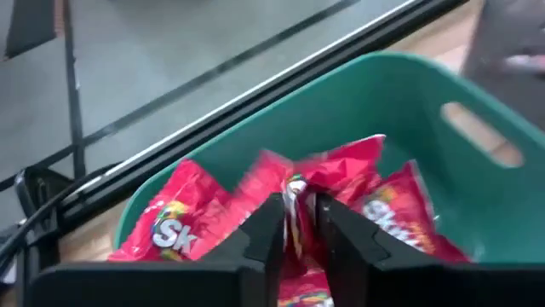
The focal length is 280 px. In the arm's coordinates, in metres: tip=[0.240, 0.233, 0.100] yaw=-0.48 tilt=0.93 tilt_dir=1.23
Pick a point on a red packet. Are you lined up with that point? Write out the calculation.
Red packet: pixel (293, 189)
Spot straight below the gripper: (300, 204)
Offset right in the image ~ -0.001 m
Offset up in the image ~ 0.000 m
Image right, in the arm's axes = (cos(yaw), sin(yaw)) = (cos(-0.48), sin(-0.48)) = (0.887, -0.462)
Image up, in the arm's axes = (-sin(yaw), cos(yaw)) = (0.462, 0.887)
Move = offset right * image right + offset up * image up = -0.001 * (0.887, -0.462) + 0.000 * (0.462, 0.887) = (-0.001, 0.000) m
New position = tip + move = (0.240, 0.233) + (-0.001, 0.000) = (0.239, 0.233) m
Distance to move = sqrt((-0.001)**2 + 0.000**2) = 0.001 m
Lined up (within 0.02 m)? 0.001 < 0.02, so yes
